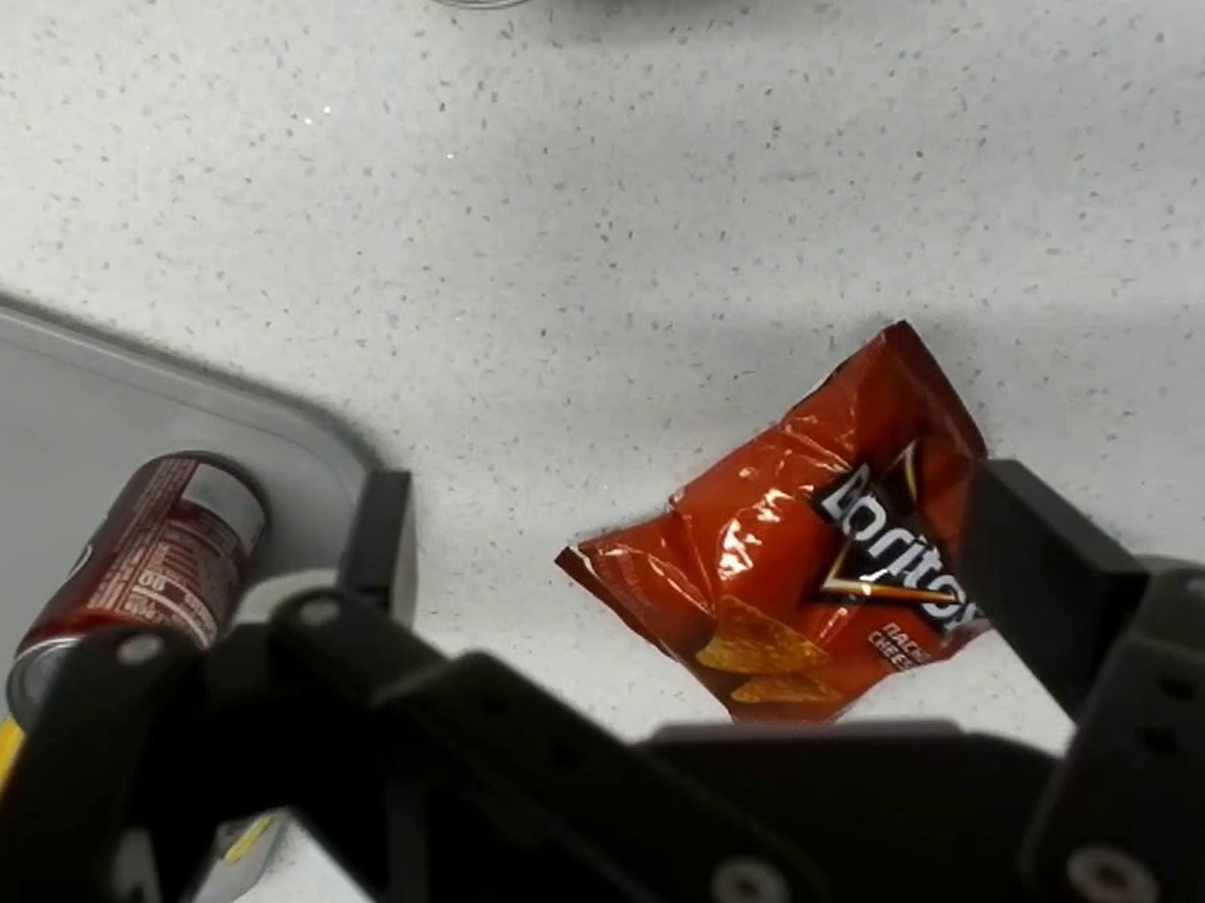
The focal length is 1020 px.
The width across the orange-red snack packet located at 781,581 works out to 13.2 centimetres.
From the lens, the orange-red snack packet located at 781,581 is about 35.2 centimetres away.
